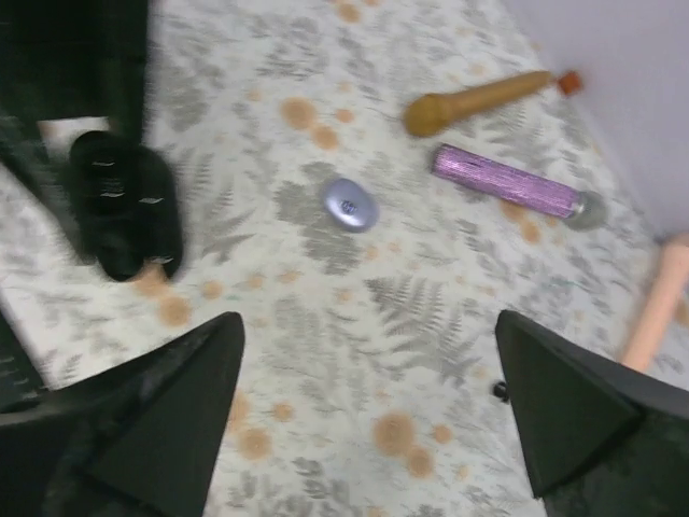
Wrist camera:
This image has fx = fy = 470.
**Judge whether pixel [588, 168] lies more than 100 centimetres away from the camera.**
Nope

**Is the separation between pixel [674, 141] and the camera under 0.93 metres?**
Yep

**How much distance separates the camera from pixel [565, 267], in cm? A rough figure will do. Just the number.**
58

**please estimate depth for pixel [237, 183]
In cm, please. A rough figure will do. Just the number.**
50

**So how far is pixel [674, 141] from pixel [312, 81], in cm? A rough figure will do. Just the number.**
46

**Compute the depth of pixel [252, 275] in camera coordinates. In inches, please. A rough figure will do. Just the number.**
19

